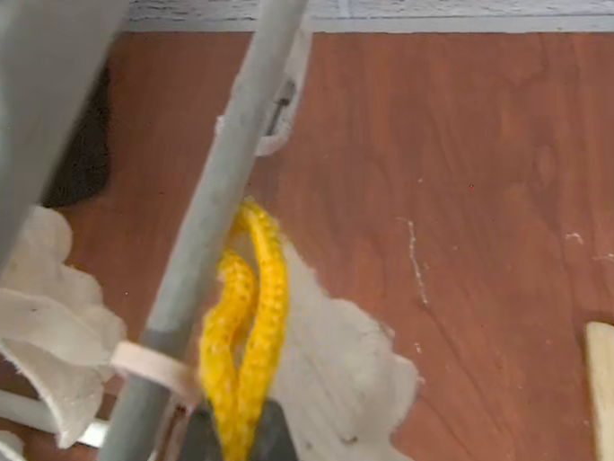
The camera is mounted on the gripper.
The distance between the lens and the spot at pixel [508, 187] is forty-two centimetres.
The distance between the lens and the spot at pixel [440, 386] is thirty-eight centimetres.
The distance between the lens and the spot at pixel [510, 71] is forty-five centimetres.
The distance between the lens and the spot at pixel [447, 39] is forty-seven centimetres.
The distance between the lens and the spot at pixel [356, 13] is forty-nine centimetres.
